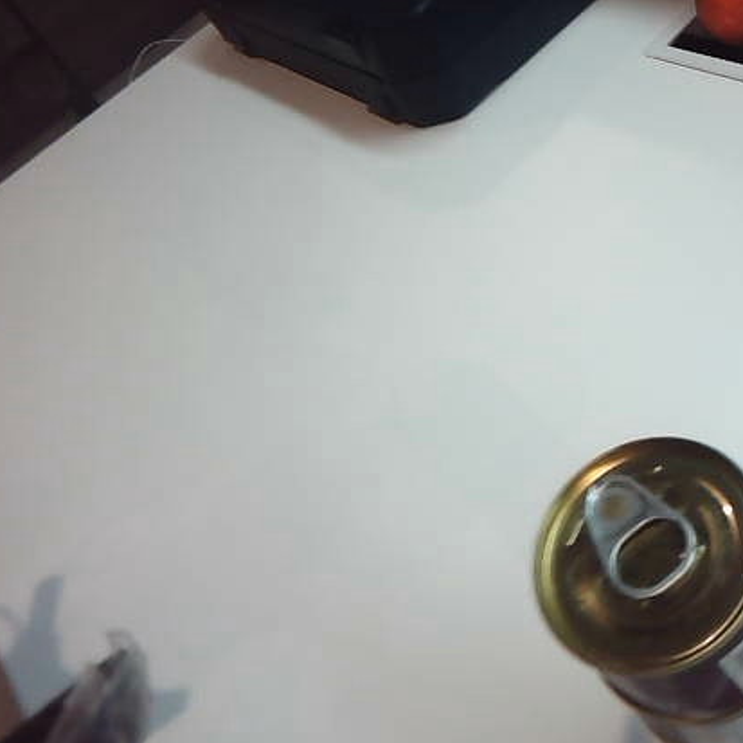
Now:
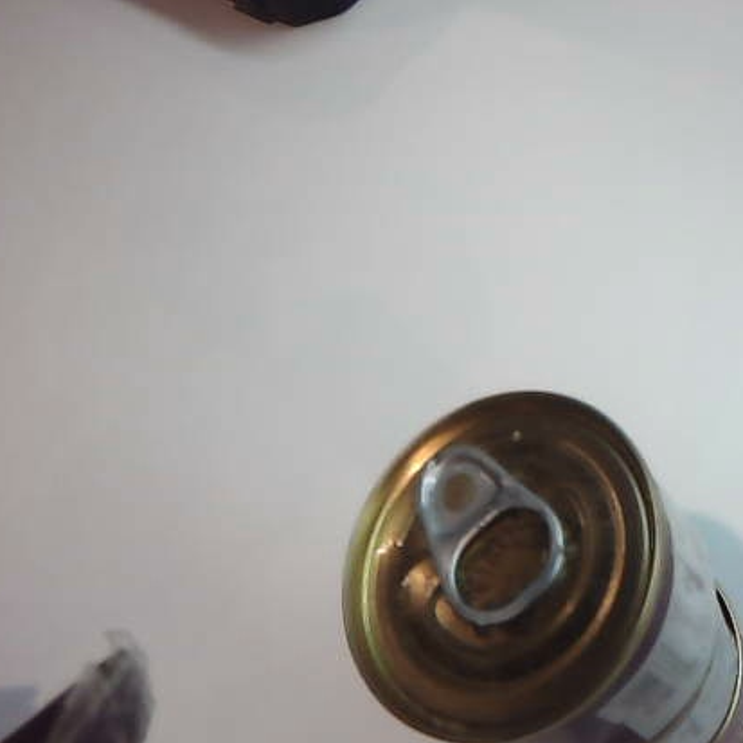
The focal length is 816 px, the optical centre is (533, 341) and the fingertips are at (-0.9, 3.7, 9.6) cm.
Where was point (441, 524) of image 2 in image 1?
[603, 528]
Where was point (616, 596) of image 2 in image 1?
[733, 582]
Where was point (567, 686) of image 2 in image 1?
[696, 641]
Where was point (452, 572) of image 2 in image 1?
[613, 561]
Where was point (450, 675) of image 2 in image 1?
[610, 632]
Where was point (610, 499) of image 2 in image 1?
[729, 515]
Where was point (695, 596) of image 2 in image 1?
out of view
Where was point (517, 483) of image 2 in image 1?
[659, 502]
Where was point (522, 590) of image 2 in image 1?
[665, 576]
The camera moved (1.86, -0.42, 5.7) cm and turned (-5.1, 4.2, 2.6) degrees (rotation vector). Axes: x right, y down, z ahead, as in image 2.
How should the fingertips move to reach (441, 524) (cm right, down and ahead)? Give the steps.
In image 1: (603, 528)
Lens distortion: small
Corrected for the turn = (603, 528) rotated by (5.1, -4.2, -2.6) degrees = (549, 450)
Shift in x = 549 - 441 = 108 px
Pixels from centre = 549 - 533 = 16 px
Depth = (focal length * move right - pixels from centre * move ahead) / shift = (816 * 1.86 - 16 * 5.7) / 108 = (1517.76 - 91.2) / 108 = 1426.56 / 108 = 13.2 cm
Right of the camera = (x - centre x) * depth / focal length = (441 - 533) * 13.2 / 816 = -1.5 cm
Down from the camera = (y - centre y) * depth / focal length = (524 - 341) * 13.2 / 816 = 3.0 cm
From the fingertips = (right, down, depth) - fingertips = (-1.5, 3.0, 13.2) - (-0.9, 3.7, 9.6) = (-0.6, -0.7, 3.6) cm
Would closing now pinch that exact spot? no
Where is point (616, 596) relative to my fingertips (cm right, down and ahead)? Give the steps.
In image 1: (733, 582)
Lens distortion: small
Corrected for the turn = (733, 582) rotated by (5.1, -4.2, -2.6) degrees = (676, 494)
Shift in y = 494 - 596 = -102 px
Pixels from centre = 494 - 341 = 153 px
Depth = (focal length * move down - pixels from centre * move ahead) / shift = (816 * (-0.42) - 153 * 5.7) / (-102) = (-342.72 - 872.1) / (-102) = -1214.82 / (-102) = 11.9 cm
Right of the camera = (x - centre x) * depth / focal length = (616 - 533) * 11.9 / 816 = 1.2 cm
Down from the camera = (y - centre y) * depth / focal length = (596 - 341) * 11.9 / 816 = 3.7 cm
From the fingertips = (right, down, depth) - fingertips = (1.2, 3.7, 11.9) - (-0.9, 3.7, 9.6) = (2.1, 0.0, 2.3) cm
Would closing now pinch that exact spot? no
